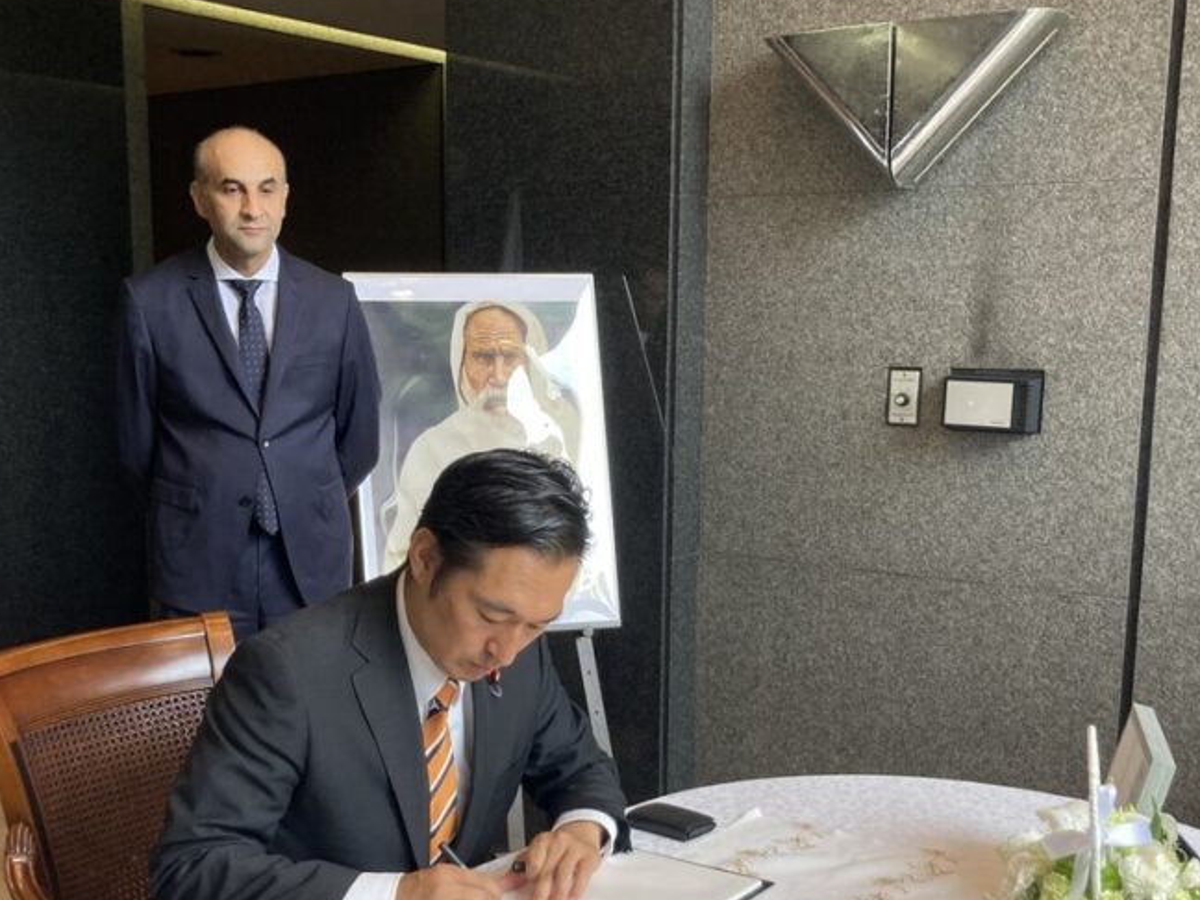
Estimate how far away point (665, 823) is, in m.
1.944
